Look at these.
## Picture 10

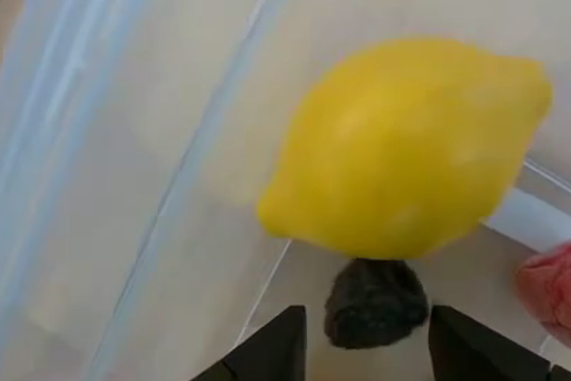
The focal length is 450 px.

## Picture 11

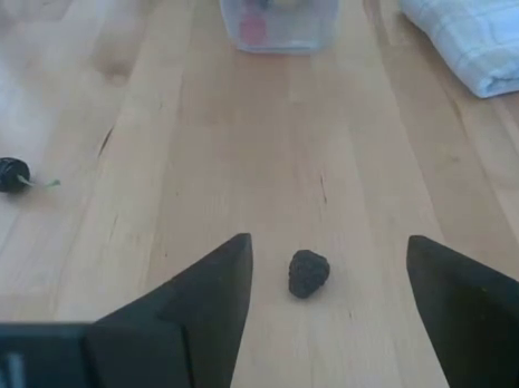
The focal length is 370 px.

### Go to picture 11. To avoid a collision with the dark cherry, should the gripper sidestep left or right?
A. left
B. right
B.

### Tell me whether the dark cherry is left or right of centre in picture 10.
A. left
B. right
B.

